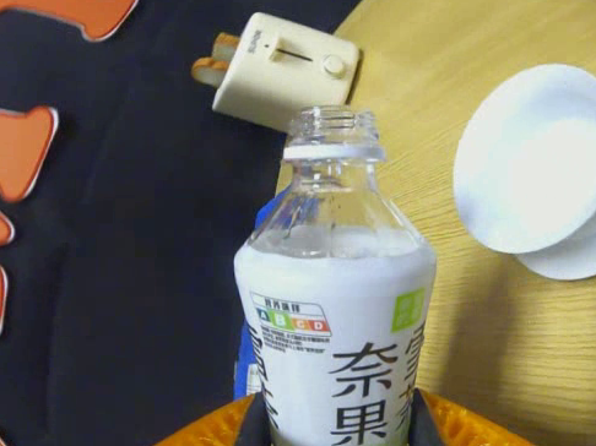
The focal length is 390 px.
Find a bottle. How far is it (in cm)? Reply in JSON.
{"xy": [334, 262], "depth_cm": 9.1}
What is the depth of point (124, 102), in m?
0.549
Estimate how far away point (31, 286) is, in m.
0.441
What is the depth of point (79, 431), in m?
0.426
